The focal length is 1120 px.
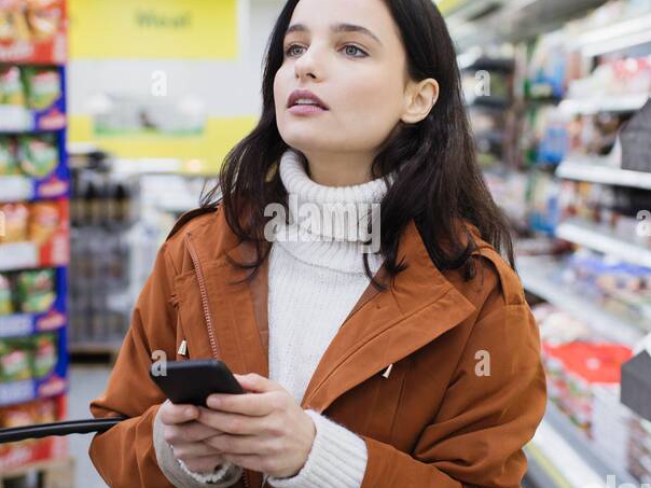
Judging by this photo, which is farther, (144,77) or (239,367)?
(144,77)

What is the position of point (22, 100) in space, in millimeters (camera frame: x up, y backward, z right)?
(622, -4875, -1319)

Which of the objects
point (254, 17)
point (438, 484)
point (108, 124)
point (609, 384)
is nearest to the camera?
point (438, 484)

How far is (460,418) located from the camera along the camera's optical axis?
133cm

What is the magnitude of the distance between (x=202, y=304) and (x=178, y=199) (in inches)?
328

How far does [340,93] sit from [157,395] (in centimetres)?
44

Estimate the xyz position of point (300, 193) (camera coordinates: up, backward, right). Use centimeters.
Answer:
(6, -142, -3)

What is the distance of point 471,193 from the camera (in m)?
1.49

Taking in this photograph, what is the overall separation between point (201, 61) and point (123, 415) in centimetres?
1501

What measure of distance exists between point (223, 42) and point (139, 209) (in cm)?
852

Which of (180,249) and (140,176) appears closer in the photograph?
(180,249)

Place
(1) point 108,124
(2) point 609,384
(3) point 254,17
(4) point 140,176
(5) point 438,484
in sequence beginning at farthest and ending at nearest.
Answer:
(3) point 254,17
(1) point 108,124
(4) point 140,176
(2) point 609,384
(5) point 438,484

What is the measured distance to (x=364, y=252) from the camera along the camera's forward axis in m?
1.40

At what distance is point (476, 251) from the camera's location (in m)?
1.41

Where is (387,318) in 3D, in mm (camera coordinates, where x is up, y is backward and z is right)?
(-88, -1315, 73)

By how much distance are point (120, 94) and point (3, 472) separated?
11.6 metres

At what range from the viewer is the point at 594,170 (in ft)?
16.2

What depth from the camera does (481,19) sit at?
7.48 m

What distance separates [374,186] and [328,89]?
0.47ft

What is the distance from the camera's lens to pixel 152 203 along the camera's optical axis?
9.42 m

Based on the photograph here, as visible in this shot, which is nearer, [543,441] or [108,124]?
[543,441]

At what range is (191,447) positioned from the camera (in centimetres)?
120

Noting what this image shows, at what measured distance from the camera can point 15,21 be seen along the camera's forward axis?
4758mm
